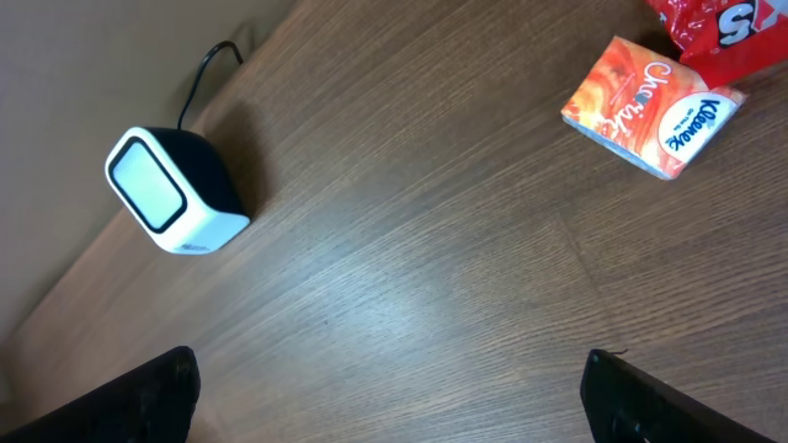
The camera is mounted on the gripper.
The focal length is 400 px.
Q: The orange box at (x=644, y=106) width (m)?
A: 0.071 metres
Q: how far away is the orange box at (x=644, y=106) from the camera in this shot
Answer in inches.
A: 8.5 inches
